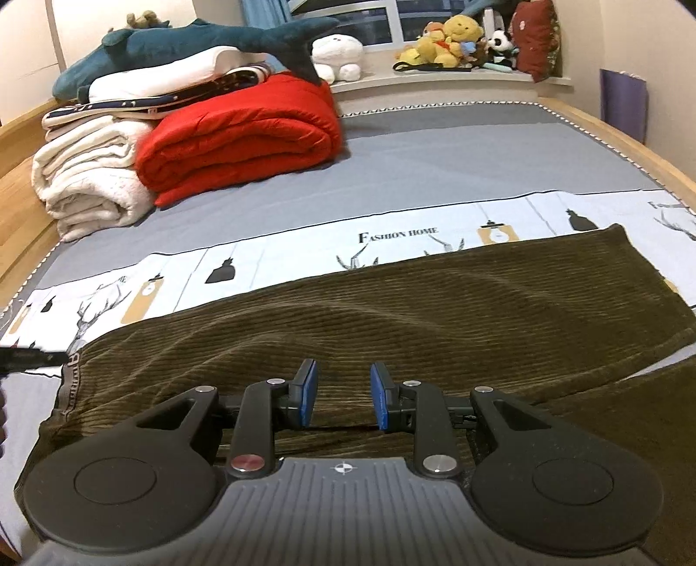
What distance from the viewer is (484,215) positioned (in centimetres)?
51.9

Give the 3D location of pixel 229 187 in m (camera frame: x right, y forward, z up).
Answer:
(-0.337, 0.871, 0.308)

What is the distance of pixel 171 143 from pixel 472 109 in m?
1.073

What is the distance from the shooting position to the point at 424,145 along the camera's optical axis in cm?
81.5

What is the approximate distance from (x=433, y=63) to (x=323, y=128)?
2.684 feet

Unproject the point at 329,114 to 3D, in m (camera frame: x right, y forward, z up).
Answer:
(-0.041, 0.796, 0.490)

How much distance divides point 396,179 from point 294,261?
1.039 ft

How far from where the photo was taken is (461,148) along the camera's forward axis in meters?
0.760

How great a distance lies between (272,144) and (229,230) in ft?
0.909

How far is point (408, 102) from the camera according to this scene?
1171mm

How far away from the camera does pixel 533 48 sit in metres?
0.899

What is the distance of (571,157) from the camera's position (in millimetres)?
646

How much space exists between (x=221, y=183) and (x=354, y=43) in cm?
87.4

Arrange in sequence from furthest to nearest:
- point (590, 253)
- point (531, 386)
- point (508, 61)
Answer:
point (508, 61) → point (590, 253) → point (531, 386)

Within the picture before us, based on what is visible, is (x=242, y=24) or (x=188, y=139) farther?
(x=242, y=24)

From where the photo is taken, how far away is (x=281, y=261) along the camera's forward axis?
21.10 inches

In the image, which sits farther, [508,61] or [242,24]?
[242,24]

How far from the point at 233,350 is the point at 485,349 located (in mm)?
282

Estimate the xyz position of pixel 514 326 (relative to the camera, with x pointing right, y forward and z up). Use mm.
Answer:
(193, 332, -38)

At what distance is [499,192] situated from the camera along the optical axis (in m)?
0.565

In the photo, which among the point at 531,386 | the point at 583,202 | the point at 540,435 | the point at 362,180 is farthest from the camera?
the point at 362,180

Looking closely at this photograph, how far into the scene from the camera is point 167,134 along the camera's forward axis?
2.342 ft

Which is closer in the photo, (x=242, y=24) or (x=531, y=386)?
(x=531, y=386)
